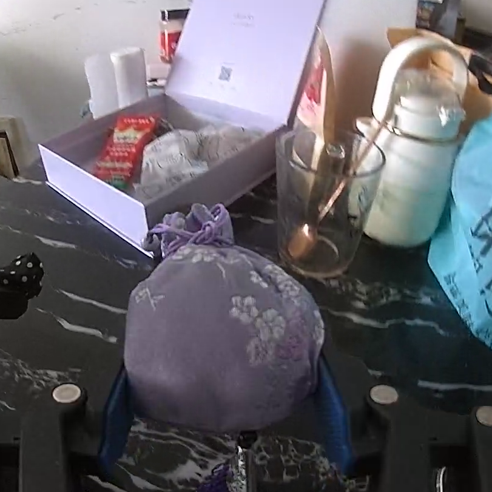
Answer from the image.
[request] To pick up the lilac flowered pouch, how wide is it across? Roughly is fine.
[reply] Approximately 0.06 m.
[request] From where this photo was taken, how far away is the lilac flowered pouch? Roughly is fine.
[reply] Approximately 0.09 m.
